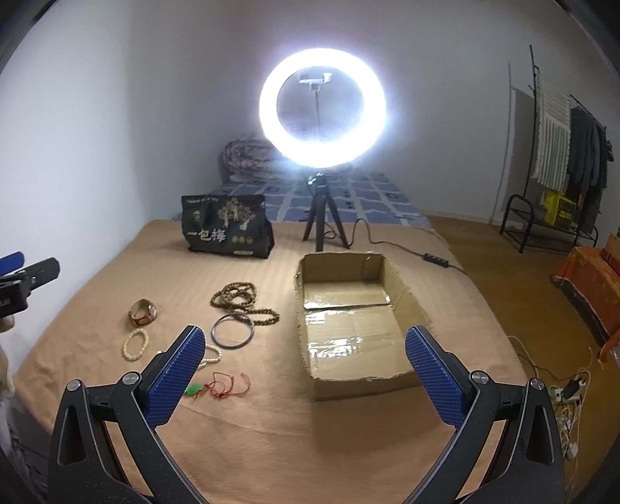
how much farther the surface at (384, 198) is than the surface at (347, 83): 26.7 inches
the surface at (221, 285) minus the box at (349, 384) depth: 9.3 inches
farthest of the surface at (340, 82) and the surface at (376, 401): the surface at (340, 82)
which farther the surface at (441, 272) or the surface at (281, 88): the surface at (441, 272)
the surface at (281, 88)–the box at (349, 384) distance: 20.8 inches
